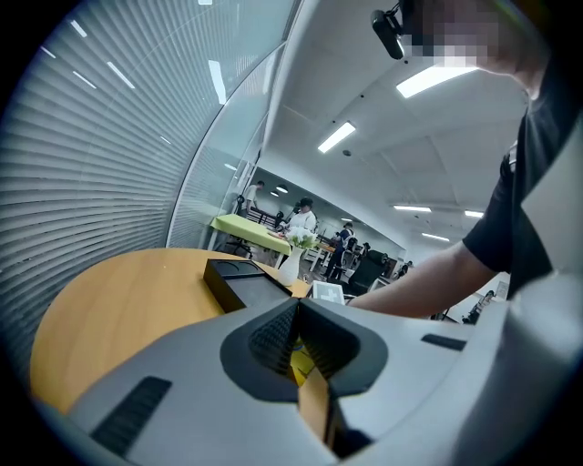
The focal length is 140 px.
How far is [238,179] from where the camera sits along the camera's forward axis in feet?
6.800

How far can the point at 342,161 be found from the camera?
4227 mm

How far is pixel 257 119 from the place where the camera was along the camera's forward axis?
4.561 ft

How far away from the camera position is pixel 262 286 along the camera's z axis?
0.460 m

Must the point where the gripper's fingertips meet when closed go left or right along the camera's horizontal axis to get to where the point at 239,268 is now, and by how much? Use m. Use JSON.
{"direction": "left", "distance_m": 0.205}

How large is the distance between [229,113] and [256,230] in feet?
4.545

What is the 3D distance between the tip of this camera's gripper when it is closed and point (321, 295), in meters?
0.161

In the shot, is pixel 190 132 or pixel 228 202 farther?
pixel 228 202

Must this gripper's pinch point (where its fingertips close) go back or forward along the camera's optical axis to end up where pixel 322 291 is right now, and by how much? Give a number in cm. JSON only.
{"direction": "forward", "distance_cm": 14.8}

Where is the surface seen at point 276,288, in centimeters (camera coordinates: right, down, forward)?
(-6.1, 20.7, 47.9)

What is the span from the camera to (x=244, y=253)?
2.871 metres

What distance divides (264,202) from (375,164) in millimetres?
4296

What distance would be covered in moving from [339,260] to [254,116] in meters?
3.361

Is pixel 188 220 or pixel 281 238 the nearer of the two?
pixel 188 220

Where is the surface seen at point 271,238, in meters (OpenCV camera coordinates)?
(-0.282, 0.082, 1.723)

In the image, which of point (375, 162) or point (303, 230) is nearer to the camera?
point (303, 230)

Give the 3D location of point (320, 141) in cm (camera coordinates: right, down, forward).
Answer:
(82.0, -278.4, 371.1)

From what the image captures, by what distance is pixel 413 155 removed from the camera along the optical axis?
8.218 ft

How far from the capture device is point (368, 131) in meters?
2.617

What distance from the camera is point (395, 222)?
5.292m

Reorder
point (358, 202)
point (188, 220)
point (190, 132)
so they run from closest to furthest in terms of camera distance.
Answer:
point (190, 132) < point (188, 220) < point (358, 202)

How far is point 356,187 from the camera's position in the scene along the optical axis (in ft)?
14.957

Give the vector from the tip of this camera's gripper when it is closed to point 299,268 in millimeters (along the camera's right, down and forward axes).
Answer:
(149, 906, 3422)

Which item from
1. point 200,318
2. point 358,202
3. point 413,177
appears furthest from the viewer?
point 358,202

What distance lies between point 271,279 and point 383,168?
4852mm

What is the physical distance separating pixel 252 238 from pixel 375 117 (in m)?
3.397

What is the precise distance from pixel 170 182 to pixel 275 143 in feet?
13.095
